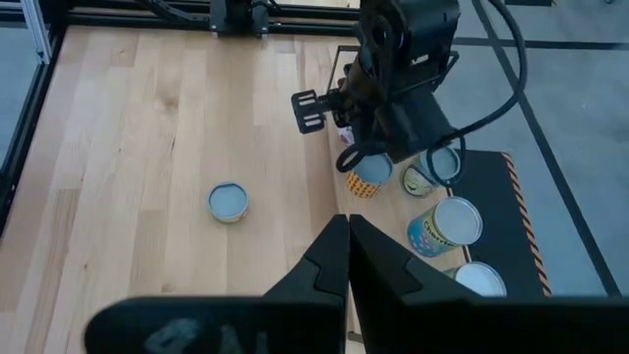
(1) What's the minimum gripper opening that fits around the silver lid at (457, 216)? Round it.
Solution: Roughly 7 cm
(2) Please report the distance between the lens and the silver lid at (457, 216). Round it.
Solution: Roughly 44 cm
